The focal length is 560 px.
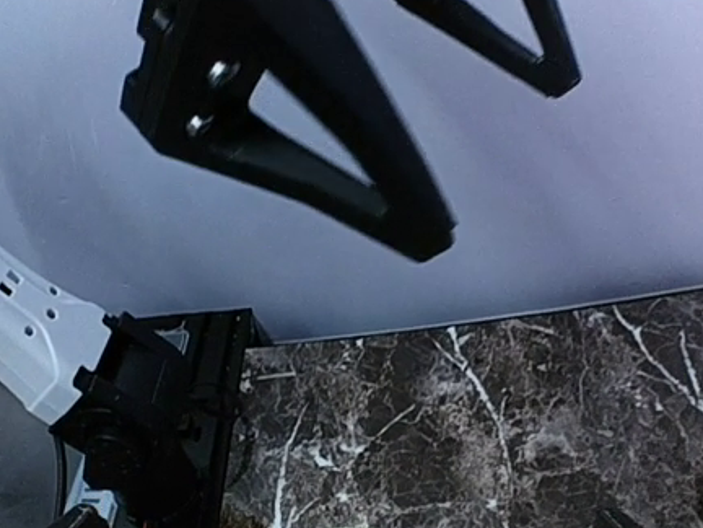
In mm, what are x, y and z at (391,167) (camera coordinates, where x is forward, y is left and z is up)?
(114, -8, 20)

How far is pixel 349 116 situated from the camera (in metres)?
0.107

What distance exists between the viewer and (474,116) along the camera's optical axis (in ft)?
1.435

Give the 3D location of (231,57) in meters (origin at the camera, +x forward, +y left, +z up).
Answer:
(0.107, 0.024, 0.042)

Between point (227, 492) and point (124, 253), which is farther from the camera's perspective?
point (124, 253)

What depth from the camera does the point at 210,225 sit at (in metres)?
0.501

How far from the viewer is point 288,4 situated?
0.308ft

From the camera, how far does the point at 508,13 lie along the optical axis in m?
0.386

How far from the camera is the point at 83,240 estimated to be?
0.509 metres

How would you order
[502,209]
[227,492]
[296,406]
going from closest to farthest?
[227,492] → [296,406] → [502,209]

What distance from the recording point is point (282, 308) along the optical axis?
558 mm

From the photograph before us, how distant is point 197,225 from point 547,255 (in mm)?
334

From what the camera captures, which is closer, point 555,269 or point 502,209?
point 502,209

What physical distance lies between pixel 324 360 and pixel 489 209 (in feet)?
0.654

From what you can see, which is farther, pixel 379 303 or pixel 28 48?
pixel 379 303

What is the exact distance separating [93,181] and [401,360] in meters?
0.322

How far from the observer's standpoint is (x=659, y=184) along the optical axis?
473mm

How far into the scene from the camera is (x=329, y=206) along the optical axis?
0.432 ft

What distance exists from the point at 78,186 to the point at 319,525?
36.3 cm

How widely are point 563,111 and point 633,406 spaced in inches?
9.77

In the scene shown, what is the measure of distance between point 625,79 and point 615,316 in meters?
0.216

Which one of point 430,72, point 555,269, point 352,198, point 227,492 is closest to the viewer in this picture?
point 352,198

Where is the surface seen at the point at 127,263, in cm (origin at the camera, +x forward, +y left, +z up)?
(52.5, 22.2, 0.1)
